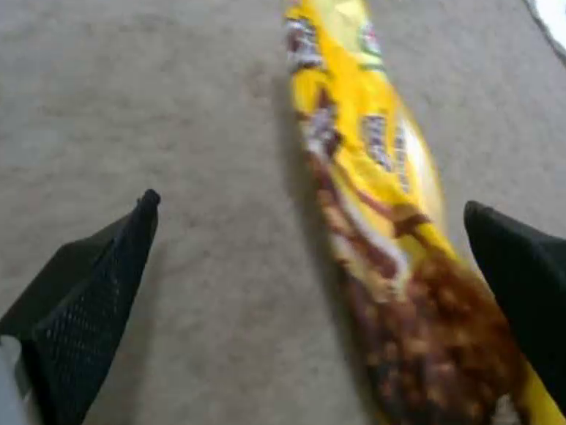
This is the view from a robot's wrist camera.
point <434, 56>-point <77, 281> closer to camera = point <77, 281>
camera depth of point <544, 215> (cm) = 22.4
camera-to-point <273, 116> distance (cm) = 19.3
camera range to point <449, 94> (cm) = 24.7
